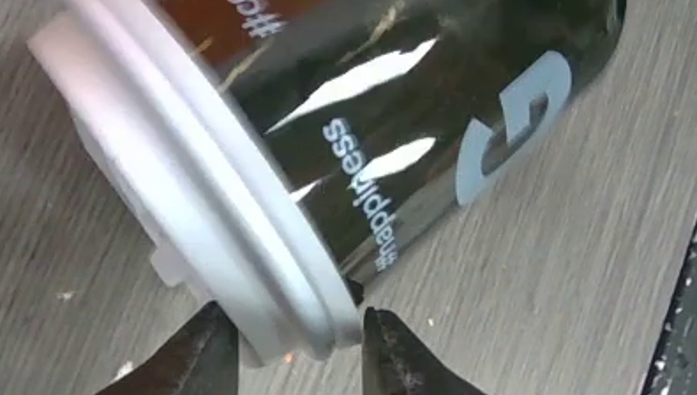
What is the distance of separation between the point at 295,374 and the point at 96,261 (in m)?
0.066

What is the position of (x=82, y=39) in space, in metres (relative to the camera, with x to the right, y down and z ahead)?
(-0.039, -0.023, 0.109)

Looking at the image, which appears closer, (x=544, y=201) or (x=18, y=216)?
(x=18, y=216)

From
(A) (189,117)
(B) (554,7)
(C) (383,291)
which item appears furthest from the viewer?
(C) (383,291)

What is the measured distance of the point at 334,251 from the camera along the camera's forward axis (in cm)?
11.9

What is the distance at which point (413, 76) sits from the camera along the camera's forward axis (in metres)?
0.126

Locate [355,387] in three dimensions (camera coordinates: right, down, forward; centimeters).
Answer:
(0.2, 5.6, 22.5)

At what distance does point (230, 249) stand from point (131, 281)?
0.085 metres

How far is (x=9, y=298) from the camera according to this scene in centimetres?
17.4

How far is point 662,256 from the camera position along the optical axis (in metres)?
0.299

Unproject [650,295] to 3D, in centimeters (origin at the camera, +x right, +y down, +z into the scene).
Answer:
(11.5, 3.8, 29.5)

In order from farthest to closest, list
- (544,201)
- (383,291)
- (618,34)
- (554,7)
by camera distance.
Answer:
(544,201), (383,291), (618,34), (554,7)

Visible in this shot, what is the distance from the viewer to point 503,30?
0.138m

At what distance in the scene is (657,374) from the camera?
0.299m

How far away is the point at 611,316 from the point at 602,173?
0.053m

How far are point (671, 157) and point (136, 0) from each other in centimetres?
24.8

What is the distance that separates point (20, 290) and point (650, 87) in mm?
233

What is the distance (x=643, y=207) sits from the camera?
0.958 feet

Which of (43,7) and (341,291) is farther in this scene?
(43,7)

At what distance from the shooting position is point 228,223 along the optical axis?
0.111 metres

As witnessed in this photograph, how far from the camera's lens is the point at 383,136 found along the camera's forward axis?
123 mm

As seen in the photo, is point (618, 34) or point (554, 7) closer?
point (554, 7)

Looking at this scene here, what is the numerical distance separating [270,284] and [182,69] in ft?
0.114
